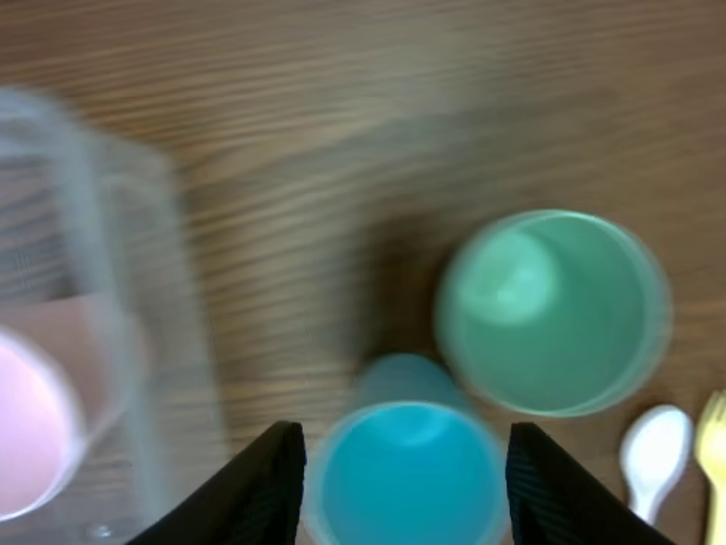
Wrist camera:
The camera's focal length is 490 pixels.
The green cup would linger in the frame longest under a pan in which direction, right or left? right
If a printed copy of the photo were rotated by 180 degrees twice, where would the green cup be, left or right? right
